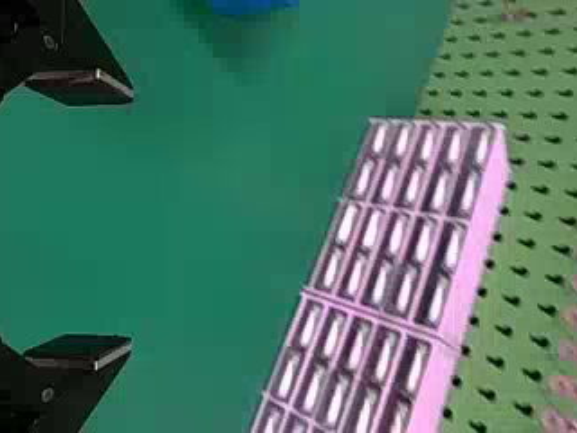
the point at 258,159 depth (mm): 499
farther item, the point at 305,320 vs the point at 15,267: point at 305,320
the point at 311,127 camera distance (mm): 568
